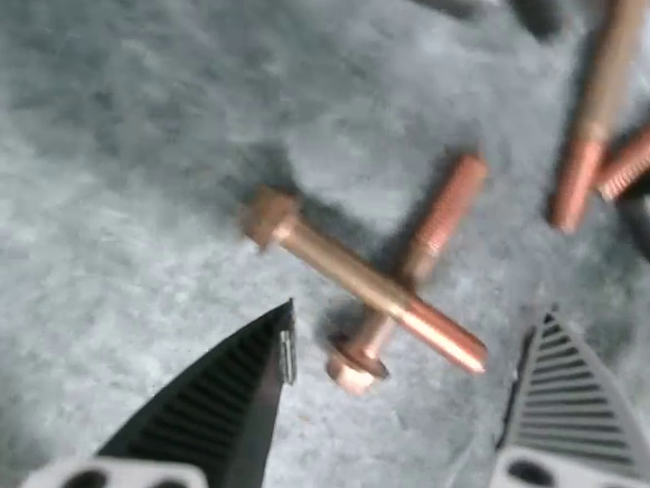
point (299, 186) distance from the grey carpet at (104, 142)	5.1 centimetres
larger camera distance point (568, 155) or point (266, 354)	point (568, 155)
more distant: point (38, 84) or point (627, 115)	point (627, 115)
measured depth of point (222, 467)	8.1 centimetres
